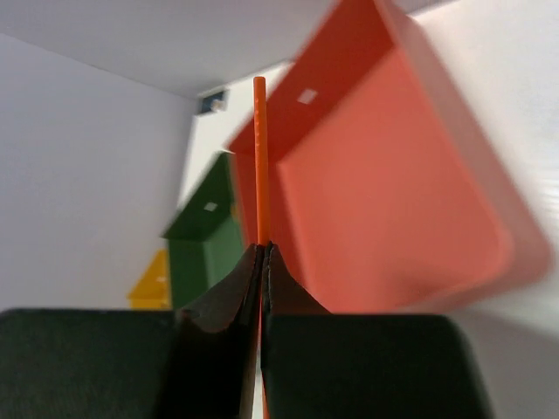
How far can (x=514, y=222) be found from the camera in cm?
15.6

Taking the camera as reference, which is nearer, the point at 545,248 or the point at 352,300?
the point at 545,248

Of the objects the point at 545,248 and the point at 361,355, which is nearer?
the point at 361,355

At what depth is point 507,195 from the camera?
17.1 centimetres

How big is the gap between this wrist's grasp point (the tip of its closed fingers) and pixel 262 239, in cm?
1.1

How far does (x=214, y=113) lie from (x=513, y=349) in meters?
0.486

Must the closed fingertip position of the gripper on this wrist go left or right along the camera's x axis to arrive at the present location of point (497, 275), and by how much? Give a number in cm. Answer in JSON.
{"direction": "right", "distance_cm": 10.0}

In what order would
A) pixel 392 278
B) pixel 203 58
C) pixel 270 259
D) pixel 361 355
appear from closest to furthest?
pixel 361 355, pixel 270 259, pixel 392 278, pixel 203 58

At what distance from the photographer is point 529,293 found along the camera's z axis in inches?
6.76

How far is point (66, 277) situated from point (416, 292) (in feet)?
1.837

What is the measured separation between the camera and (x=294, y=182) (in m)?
0.344

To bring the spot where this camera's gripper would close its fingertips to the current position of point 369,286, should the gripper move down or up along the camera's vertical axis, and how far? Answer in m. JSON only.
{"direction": "down", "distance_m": 0.036}

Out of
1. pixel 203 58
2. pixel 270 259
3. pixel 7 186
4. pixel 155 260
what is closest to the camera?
pixel 270 259

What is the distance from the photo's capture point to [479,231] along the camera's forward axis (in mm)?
194

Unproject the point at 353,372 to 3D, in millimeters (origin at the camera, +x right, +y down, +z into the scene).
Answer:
(7, 14, 30)

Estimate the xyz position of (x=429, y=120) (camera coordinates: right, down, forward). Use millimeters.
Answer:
(101, -63, 230)

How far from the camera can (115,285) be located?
23.90 inches

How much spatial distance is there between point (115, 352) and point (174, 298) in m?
0.423

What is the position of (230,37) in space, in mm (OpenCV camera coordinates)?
(-53, -187, 360)

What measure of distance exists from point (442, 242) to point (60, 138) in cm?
56.6

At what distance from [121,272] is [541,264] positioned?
0.612 metres

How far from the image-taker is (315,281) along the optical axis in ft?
0.979

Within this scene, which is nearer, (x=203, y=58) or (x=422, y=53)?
(x=422, y=53)

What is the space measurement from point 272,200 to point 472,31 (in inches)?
8.10

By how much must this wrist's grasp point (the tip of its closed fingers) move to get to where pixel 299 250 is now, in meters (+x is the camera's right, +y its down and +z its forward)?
(0.024, 0.017, 0.171)

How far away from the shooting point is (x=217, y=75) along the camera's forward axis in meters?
0.481

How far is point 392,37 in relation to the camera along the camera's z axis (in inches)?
9.96
